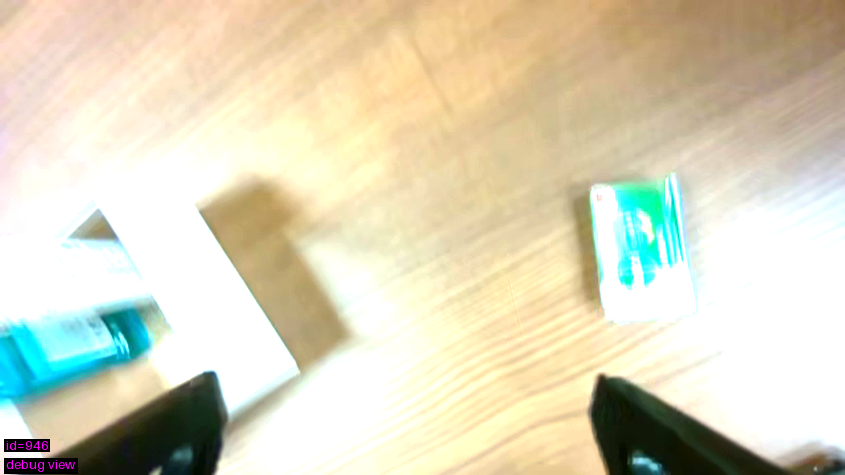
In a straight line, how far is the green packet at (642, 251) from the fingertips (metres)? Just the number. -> 0.258
